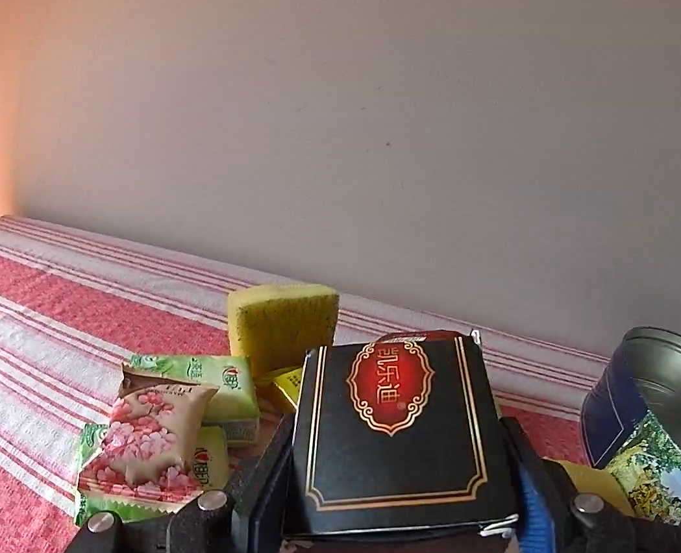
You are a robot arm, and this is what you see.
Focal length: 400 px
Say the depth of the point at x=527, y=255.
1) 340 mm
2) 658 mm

1

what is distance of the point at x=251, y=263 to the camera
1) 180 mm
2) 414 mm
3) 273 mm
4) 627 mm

2

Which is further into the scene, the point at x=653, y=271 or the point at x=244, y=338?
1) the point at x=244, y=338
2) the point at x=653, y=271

2

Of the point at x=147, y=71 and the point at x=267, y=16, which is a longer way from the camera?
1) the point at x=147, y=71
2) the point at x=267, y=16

1

